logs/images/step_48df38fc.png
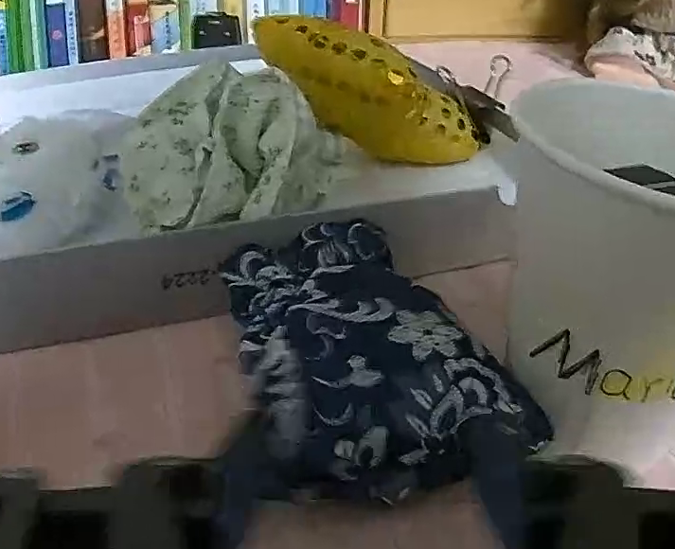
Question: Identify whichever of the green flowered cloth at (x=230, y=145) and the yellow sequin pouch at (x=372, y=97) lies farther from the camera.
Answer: The yellow sequin pouch

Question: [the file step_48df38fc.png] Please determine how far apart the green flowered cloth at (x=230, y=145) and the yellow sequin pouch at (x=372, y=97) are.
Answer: 0.075 m

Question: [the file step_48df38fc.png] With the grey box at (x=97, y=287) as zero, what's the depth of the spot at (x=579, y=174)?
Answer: -0.079 m

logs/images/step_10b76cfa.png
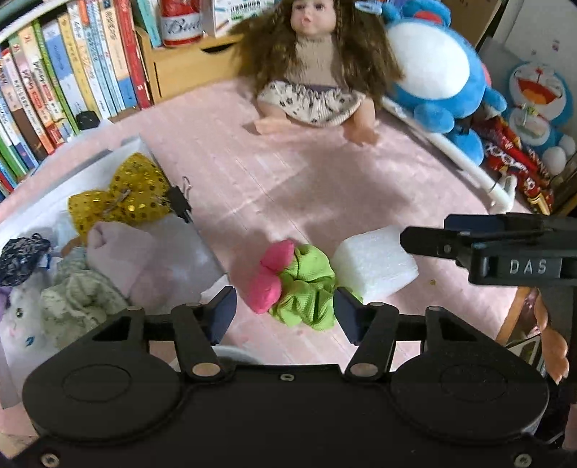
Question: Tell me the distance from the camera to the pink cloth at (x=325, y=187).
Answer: 0.314 m

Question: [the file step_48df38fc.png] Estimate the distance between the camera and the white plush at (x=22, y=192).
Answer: 0.239 m

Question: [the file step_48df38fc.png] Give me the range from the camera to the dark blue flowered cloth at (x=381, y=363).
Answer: 0.160 m

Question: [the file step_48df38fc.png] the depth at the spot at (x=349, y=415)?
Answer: 0.153 m

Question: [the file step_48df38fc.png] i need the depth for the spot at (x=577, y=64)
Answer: 0.527 m

